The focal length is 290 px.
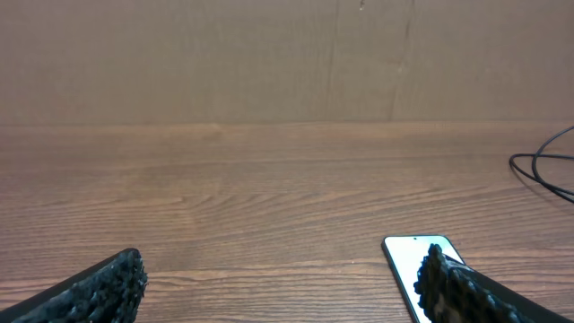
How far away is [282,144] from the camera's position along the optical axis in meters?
0.529

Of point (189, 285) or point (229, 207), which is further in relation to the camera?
point (229, 207)

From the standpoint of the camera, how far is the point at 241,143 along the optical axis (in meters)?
0.529

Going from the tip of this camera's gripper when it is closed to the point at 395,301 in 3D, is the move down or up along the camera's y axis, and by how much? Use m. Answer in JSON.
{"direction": "down", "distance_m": 0.094}

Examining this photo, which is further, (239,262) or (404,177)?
(404,177)

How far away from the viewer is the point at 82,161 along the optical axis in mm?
465

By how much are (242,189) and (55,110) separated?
43.4 cm

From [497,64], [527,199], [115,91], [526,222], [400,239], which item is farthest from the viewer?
[497,64]

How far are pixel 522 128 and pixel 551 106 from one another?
0.139 metres

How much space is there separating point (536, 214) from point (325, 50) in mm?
419

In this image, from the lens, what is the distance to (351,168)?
465mm

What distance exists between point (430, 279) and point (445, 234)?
29.0cm

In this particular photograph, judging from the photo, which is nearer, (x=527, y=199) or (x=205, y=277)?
(x=205, y=277)

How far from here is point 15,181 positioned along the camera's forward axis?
1.354 ft

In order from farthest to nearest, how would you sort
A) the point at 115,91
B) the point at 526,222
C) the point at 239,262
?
1. the point at 115,91
2. the point at 526,222
3. the point at 239,262

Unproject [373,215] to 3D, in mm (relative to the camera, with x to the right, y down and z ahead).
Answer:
(109, 68, 368)

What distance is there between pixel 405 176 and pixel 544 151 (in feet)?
1.003

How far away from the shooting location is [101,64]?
1.715 feet

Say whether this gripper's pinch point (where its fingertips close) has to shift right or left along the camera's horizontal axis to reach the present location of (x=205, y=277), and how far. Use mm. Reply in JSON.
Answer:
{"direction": "left", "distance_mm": 79}

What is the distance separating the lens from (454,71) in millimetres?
604

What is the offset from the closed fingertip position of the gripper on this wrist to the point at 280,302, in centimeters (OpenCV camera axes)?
(-0.6, 9.4, 16.8)

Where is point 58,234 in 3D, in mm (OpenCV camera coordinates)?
(-260, 82, 327)

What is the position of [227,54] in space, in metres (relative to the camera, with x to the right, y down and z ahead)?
(-0.112, -0.200, 0.538)

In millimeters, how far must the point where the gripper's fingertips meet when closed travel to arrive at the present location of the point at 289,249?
230

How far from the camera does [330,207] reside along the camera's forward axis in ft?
1.247

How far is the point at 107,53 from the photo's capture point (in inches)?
20.29

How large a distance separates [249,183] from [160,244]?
0.147 meters
